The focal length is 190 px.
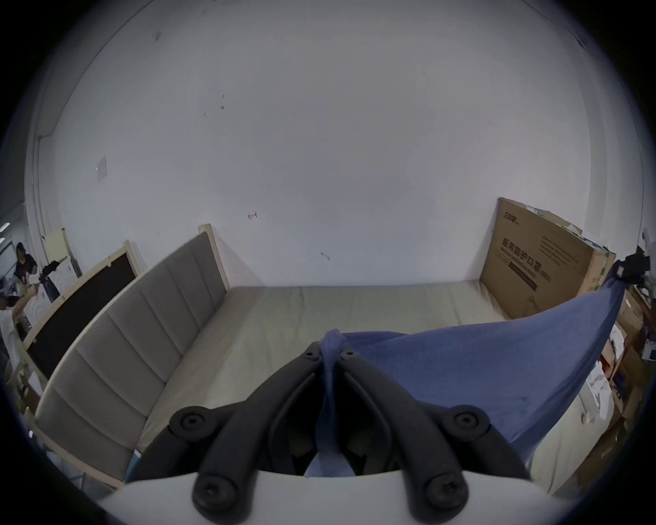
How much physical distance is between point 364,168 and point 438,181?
34.2 centimetres

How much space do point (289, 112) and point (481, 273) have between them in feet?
4.29

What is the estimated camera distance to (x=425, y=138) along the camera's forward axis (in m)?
0.65

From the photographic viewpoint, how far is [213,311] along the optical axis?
85.4 cm

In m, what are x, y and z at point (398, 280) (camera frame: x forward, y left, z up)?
(0.981, -0.373, -0.092)

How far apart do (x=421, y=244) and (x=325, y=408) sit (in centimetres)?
93.1

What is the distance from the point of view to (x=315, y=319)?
794 millimetres

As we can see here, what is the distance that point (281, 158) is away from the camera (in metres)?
0.73

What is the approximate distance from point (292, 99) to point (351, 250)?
736 millimetres

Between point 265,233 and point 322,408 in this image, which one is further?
point 265,233

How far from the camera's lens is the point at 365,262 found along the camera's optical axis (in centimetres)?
94.3

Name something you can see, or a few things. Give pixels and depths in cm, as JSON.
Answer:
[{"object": "bed", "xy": [319, 319], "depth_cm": 79.3}]

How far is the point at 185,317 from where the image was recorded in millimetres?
651

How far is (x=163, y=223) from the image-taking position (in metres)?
0.89

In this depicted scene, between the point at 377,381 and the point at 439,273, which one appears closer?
the point at 377,381

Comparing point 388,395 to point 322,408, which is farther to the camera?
point 322,408

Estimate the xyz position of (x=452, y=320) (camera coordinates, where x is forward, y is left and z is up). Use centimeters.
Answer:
(70.7, -53.7, -24.6)

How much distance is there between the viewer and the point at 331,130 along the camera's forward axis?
66.7 centimetres
